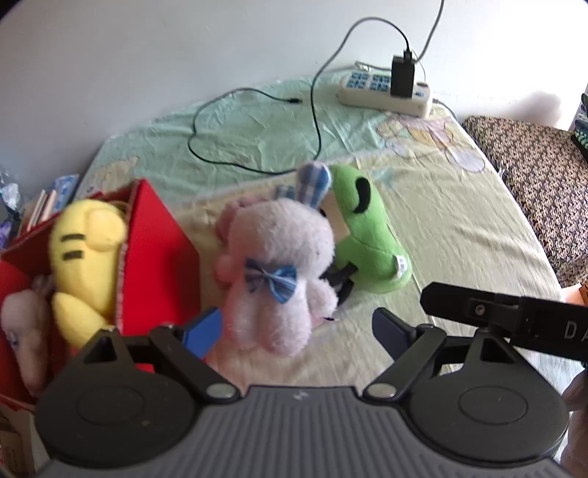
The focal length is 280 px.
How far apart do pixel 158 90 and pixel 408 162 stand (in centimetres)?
53.8

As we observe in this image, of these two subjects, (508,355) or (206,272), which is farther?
(206,272)

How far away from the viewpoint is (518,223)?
0.276m

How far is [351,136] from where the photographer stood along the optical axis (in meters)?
0.390

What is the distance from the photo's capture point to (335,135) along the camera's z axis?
39.3cm

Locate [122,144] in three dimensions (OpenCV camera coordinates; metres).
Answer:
(-0.415, -0.231, 0.493)

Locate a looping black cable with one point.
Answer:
[268,172]

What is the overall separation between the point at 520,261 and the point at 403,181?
0.599 feet

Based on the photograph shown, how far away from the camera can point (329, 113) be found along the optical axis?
1.407 feet

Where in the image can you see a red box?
[161,250]

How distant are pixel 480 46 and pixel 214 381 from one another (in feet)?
2.711

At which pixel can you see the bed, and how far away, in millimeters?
(459,228), 284 millimeters

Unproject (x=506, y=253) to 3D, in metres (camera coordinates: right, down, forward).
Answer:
(0.237, 0.009, 0.258)

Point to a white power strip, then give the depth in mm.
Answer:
(386,90), 401 mm

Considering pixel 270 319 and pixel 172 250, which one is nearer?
pixel 270 319

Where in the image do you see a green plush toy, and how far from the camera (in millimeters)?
(367, 235), 221 millimeters

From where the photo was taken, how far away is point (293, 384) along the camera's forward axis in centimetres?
22.3

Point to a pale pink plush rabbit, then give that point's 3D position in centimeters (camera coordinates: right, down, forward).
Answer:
[275, 264], at (-2.0, 1.3, 18.9)

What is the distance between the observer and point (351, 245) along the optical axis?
22.4cm

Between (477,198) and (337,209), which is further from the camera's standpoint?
(477,198)

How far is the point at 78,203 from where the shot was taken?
15.0 centimetres

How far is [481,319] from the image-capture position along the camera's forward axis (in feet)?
0.332

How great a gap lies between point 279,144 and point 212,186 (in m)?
0.119
